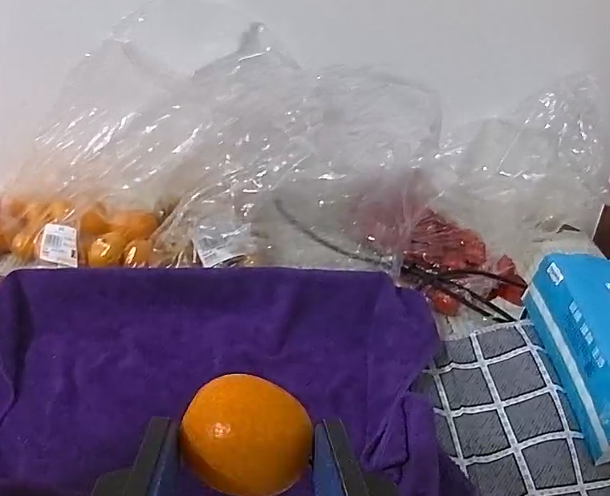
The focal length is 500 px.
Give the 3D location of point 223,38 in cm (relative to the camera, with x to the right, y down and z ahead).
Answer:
(-7.3, -20.4, 44.5)

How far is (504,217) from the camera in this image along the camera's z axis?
0.459 meters

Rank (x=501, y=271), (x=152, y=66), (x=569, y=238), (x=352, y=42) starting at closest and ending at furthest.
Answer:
1. (x=152, y=66)
2. (x=501, y=271)
3. (x=352, y=42)
4. (x=569, y=238)

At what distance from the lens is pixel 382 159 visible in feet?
1.122

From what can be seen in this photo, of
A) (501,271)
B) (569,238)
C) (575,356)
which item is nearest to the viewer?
(575,356)

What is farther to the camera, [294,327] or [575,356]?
[294,327]

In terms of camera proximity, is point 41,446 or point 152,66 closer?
point 41,446

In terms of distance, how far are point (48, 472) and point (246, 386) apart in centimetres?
23.2

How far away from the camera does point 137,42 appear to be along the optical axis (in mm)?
437

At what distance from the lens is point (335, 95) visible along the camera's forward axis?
28.8cm

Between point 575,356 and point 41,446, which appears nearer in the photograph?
point 41,446

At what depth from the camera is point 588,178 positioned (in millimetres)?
408

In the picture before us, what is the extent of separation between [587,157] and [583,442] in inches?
10.09

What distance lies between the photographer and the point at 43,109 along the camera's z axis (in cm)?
46.2

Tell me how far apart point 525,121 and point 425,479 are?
0.345 metres

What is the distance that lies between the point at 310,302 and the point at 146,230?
0.586ft

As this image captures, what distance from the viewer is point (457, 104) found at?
49.1cm

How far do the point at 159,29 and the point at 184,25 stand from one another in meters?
0.025

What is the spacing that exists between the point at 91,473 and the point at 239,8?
0.412 metres

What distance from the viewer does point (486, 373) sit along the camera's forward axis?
1.128 feet

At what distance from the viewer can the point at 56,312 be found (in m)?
0.375

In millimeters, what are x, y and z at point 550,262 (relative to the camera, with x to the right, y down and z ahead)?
(190, 7, 350)

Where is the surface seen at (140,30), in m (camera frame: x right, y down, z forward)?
(-0.152, -0.217, 0.431)
